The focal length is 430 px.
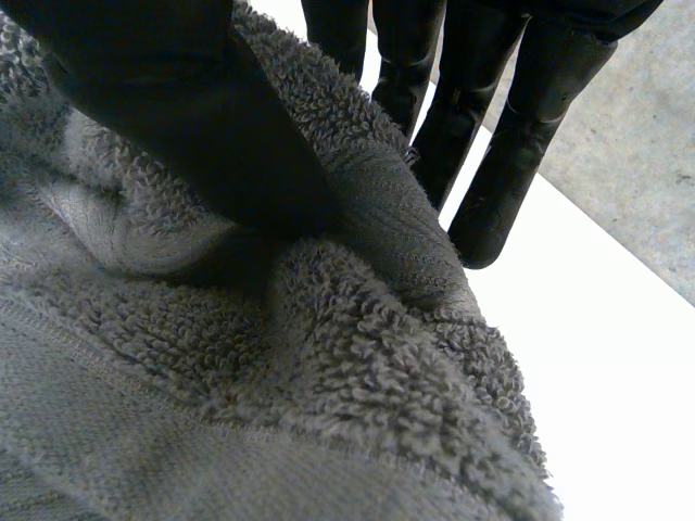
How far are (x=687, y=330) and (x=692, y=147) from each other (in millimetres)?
232

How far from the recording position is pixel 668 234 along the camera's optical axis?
1.830ft

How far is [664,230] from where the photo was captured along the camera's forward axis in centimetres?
55.9

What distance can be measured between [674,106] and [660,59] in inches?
2.36

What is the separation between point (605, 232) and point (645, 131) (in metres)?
0.135

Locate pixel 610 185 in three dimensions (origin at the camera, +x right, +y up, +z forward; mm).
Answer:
(362, 98, 576)

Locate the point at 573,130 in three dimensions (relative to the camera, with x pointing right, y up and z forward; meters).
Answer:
(0.314, 0.172, 0.579)

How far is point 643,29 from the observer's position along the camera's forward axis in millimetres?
511

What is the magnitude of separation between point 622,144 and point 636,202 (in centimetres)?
7.9

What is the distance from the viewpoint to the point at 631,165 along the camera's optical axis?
0.557 metres

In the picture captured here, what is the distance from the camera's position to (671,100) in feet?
1.693

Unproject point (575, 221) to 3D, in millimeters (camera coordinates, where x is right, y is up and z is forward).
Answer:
(287, 43, 528)

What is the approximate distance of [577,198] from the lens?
601 mm

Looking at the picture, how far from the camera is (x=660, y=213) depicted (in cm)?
55.5

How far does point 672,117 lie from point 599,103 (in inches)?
3.24

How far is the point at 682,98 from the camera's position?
1.674ft

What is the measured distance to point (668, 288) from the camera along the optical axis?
1.813 ft
